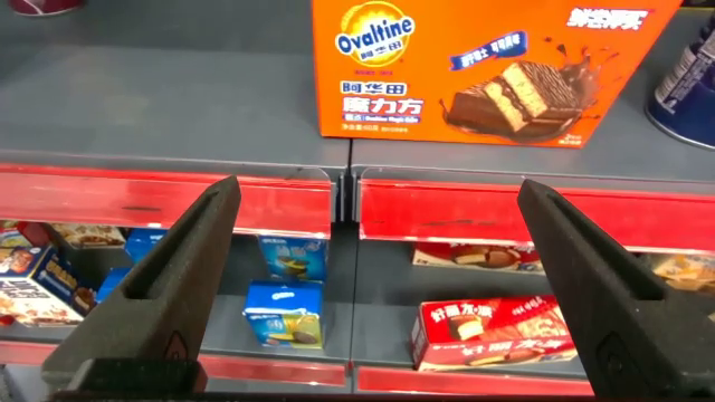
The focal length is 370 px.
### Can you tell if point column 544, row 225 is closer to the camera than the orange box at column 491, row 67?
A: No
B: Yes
B

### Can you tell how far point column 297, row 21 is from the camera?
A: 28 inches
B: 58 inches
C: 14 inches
C

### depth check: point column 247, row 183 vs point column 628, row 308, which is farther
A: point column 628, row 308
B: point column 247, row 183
B

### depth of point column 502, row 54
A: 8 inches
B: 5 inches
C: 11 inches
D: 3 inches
A

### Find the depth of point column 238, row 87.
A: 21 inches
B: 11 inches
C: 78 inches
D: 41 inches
B

